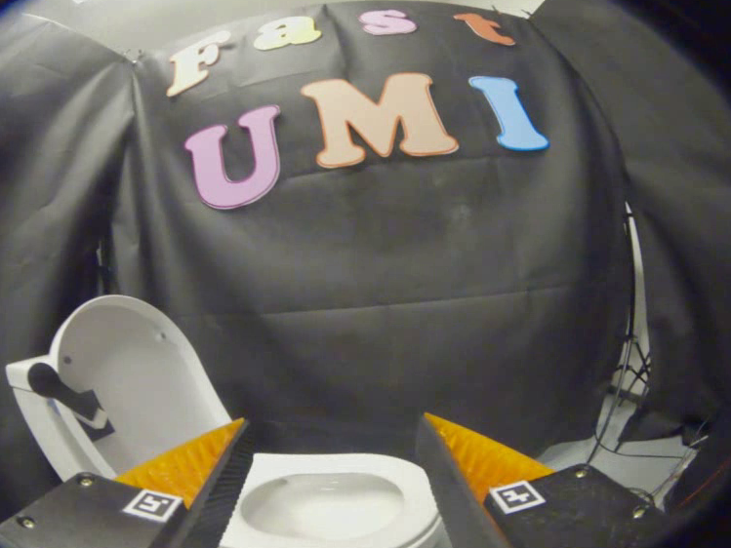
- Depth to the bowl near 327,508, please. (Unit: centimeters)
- The z-distance from the camera to the bowl near 327,508 is 39.7 centimeters.
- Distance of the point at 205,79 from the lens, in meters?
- The camera is separated from the point at 205,79 by 0.791 meters.
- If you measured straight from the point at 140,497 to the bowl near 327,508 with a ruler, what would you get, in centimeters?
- As the crow flies, the point at 140,497 to the bowl near 327,508 is 50.9 centimeters.
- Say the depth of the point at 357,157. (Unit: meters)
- The point at 357,157 lies at roughly 0.748 meters from the camera.
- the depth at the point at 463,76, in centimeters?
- The range from the camera to the point at 463,76 is 72.8 centimeters.
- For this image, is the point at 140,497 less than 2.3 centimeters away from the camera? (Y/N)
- N
